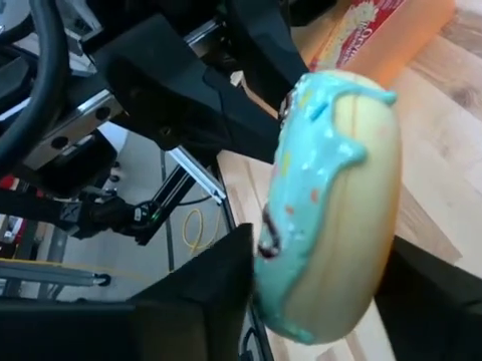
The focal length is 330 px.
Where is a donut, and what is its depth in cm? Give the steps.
Position in the image: (334, 186)
Edges: (268, 197), (394, 220)
Size in pixels = √((394 − 268)² + (220 − 197)²) = 128 px
True size ≈ 3.0 cm
Depth = focal length × true size / size in pixels = 330 × 3.0 / 128 = 7.7 cm
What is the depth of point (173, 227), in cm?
250.9
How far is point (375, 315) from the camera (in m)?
0.300
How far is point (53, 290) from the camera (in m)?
2.993
